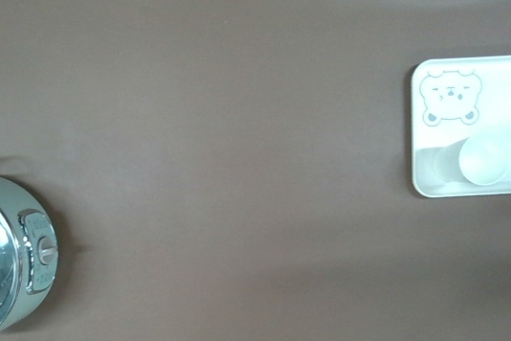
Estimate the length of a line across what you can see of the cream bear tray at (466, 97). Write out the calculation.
Actual span ≈ 22.0 cm
Opposite edges: (465, 58), (465, 194)
Span in pixels = 194 − 58 = 136 px
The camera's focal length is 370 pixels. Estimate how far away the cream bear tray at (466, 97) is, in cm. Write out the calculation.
Distance = focal length × actual span ÷ span in pixels = 370 × 22.0 ÷ 136 = 59.9 cm
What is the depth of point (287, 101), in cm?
60.4
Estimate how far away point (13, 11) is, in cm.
58.9
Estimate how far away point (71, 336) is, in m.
0.63
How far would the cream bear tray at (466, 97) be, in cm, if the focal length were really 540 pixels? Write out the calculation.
Distance = focal length × actual span ÷ span in pixels = 540 × 22.0 ÷ 136 = 87.4 cm
